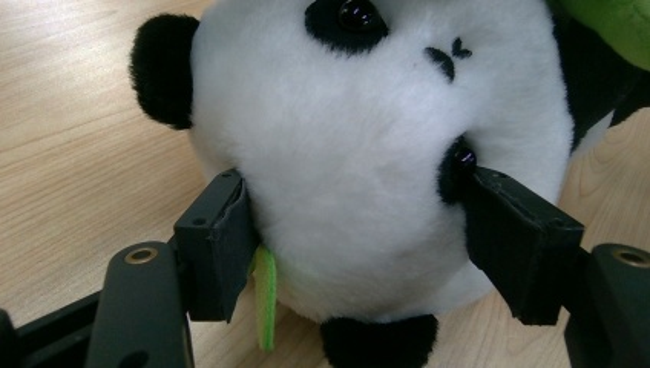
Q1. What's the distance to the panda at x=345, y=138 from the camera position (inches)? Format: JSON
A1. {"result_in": 3.8}

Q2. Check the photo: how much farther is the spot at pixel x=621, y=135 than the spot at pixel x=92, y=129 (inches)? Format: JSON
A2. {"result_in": 4.3}

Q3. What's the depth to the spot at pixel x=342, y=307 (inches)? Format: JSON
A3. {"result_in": 4.4}

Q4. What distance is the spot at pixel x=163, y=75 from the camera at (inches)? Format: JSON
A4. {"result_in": 4.2}

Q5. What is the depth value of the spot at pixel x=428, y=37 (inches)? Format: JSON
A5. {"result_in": 3.7}

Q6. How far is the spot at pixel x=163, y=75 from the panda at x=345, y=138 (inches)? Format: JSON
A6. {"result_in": 2.5}

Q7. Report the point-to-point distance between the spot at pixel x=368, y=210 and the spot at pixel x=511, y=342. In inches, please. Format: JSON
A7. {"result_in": 4.4}

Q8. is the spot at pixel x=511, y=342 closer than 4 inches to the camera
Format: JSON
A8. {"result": false}

